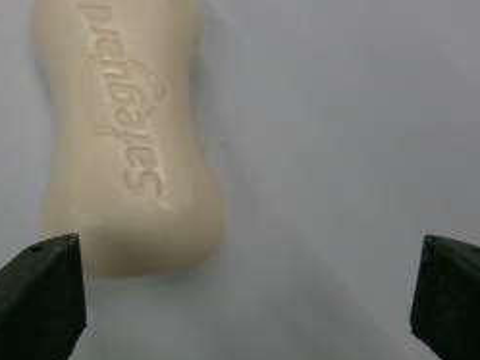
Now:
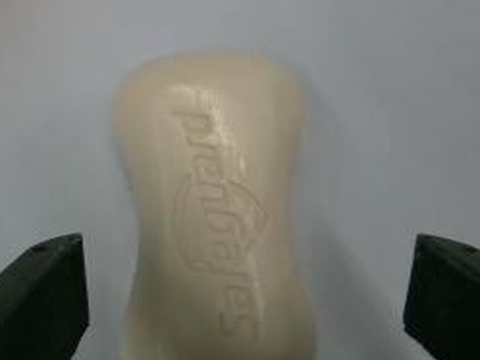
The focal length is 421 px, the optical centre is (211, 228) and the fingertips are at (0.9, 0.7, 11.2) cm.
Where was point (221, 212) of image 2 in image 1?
[123, 84]
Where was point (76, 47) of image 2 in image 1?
out of view
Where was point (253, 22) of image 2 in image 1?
out of view
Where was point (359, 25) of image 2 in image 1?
out of view
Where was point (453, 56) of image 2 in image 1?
out of view
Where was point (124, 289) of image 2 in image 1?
[42, 172]
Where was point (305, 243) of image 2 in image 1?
[215, 147]
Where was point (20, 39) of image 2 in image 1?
out of view
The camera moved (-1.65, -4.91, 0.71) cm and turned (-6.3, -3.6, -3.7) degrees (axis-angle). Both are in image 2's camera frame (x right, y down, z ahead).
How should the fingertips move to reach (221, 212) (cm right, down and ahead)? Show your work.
Same point in image 1: (123, 84)
Lens distortion: small
Corrected for the turn = (123, 84) rotated by (6.3, 3.6, 3.7) degrees = (158, 27)
Disparity in y = 27 - 212 = -185 px
Pixels from centre = 27 - 228 = -201 px
Depth = (focal length * move down - pixels from centre * move ahead) / disparity = (421 * (-4.91) - (-201) * 0.71) / (-185) = (-2067.11 - (-142.71)) / (-185) = -1924.4 / (-185) = 10.4 cm
Right of the camera = (x - centre x) * depth / focal length = (221 - 211) * 10.4 / 421 = 0.2 cm
Down from the camera = (y - centre y) * depth / focal length = (212 - 228) * 10.4 / 421 = -0.4 cm
From the fingertips = (right, down, depth) - fingertips = (0.2, -0.4, 10.4) - (0.9, 0.7, 11.2) = (-0.7, -1.1, -0.8) cm
Between the fingers? maybe
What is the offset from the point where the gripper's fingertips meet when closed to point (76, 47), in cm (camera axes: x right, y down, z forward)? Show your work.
Same point in image 1: out of view, so can't triangulate
Estimated depth: about 13.4 cm
Right of the camera = (x - centre x) * depth / focal length = (76 - 211) * 13.4 / 421 = -4.3 cm
Down from the camera = (y - centre y) * depth / focal length = (47 - 228) * 13.4 / 421 = -5.8 cm
From the fingertips = (right, down, depth) - fingertips = (-4.3, -5.8, 13.4) - (0.9, 0.7, 11.2) = (-5.2, -6.5, 2.2) cm
Between the fingers? no
